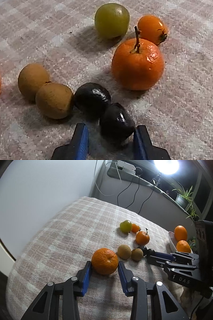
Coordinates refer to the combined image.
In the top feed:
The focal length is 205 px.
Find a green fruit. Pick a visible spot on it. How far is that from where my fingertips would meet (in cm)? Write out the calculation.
Where the fingertips would meet: pixel (110, 135), depth ≈ 12.9 cm
Green fruit: pixel (111, 20), depth ≈ 16.7 cm
Forward = object depth − fingertip depth = 16.7 − 12.9 = 3.8 cm
Right of the fingertips ≈ 0.2 cm
Down from the fingertips ≈ -8.6 cm
Distance = √(forward² + right² + down²) = √(3.8² + 0.2² + (-8.6)²) = 9.4 cm
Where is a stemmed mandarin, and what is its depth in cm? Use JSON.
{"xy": [137, 65], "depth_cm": 13.3}
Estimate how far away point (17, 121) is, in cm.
14.1
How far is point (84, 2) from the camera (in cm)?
22.3
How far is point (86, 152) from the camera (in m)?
0.112
